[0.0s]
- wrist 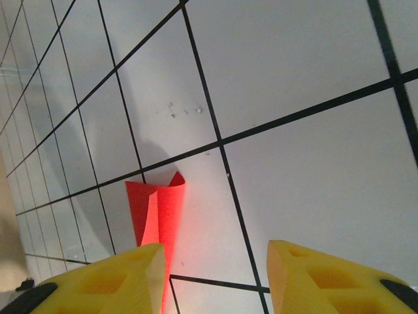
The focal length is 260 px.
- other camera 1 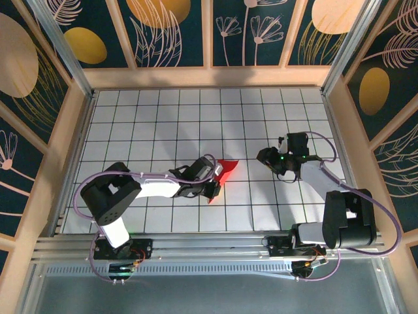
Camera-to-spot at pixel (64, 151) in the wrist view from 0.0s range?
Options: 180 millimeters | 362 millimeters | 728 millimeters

362 millimeters

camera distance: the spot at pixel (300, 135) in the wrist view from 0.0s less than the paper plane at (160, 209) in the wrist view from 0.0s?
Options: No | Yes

Yes

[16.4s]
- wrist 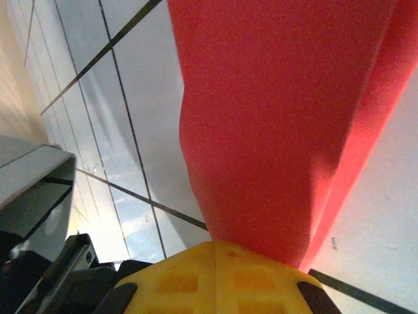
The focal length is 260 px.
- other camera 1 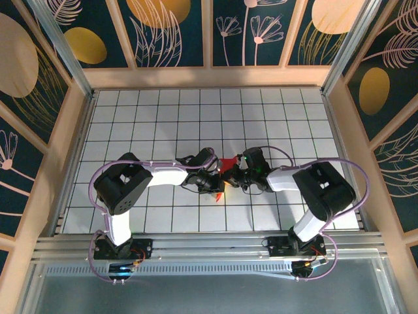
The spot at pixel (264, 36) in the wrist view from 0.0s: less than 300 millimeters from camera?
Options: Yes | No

Yes

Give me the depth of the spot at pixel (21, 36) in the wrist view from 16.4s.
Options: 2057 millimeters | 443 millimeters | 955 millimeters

443 millimeters

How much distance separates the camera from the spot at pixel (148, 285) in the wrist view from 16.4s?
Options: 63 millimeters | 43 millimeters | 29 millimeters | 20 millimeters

63 millimeters

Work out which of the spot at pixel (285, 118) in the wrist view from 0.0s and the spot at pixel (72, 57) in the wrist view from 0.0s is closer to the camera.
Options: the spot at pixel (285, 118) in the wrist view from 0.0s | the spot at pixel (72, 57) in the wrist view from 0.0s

the spot at pixel (285, 118) in the wrist view from 0.0s

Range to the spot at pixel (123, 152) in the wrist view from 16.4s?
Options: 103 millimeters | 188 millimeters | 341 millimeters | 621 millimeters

188 millimeters

